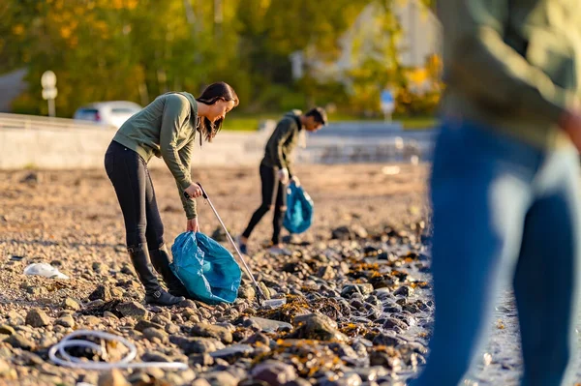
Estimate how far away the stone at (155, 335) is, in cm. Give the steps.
Endpoints: (142, 332), (168, 339)
Actual span: about 14.8 cm
Apparent span = sqrt((168 - 142)^2 + (339 - 332)^2) = 27 px
Focal length: about 1950 px
Distance from the camera = focal length * actual span / apparent span = 1950 * 14.8 / 27 = 1068.9 cm
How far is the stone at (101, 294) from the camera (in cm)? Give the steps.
Endpoints: (88, 296), (111, 296)
Actual span: about 15.8 cm
Apparent span = 111 - 88 = 23 px
Distance from the camera = focal length * actual span / apparent span = 1950 * 15.8 / 23 = 1339.6 cm
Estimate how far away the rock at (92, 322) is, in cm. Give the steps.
Endpoints: (84, 321), (100, 321)
Actual span: about 10.1 cm
Apparent span = 100 - 84 = 16 px
Distance from the camera = focal length * actual span / apparent span = 1950 * 10.1 / 16 = 1230.9 cm
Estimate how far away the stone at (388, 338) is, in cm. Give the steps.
Endpoints: (373, 338), (404, 341)
Actual span: about 17.6 cm
Apparent span = sqrt((404 - 373)^2 + (341 - 338)^2) = 31 px
Distance from the camera = focal length * actual span / apparent span = 1950 * 17.6 / 31 = 1107.1 cm
